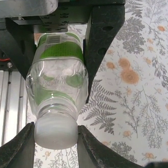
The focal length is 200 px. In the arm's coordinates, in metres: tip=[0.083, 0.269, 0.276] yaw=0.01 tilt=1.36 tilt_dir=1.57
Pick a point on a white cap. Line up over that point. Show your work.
White cap: pixel (55, 134)
Spot straight below the gripper: (56, 129)
Error right in the image ≈ -0.001 m
Error up in the image ≈ -0.007 m
Image right, in the arm's axes = (cos(yaw), sin(yaw)) = (cos(0.01), sin(0.01)) = (1.000, 0.010)
Image up, in the arm's axes = (-sin(yaw), cos(yaw)) = (-0.010, 1.000)
Move = error right · image right + error up · image up = -0.001 · (1.000, 0.010) + (-0.007) · (-0.010, 1.000) = (-0.001, -0.007) m
New position = tip + move = (0.083, 0.269) + (-0.001, -0.007) = (0.082, 0.262) m
Length of the move = √((-0.001)² + (-0.007)²) = 0.007 m
Already lined up (within 0.02 m)? 0.007 < 0.02, so yes
